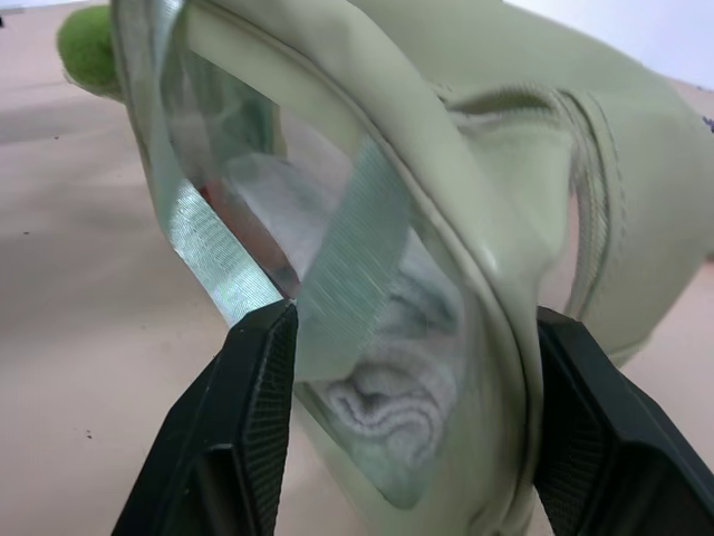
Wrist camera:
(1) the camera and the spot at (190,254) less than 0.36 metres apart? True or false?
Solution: true
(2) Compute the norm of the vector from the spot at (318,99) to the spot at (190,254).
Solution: 101 millimetres
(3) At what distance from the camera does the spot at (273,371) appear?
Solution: 75 millimetres
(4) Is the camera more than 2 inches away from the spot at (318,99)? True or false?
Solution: true
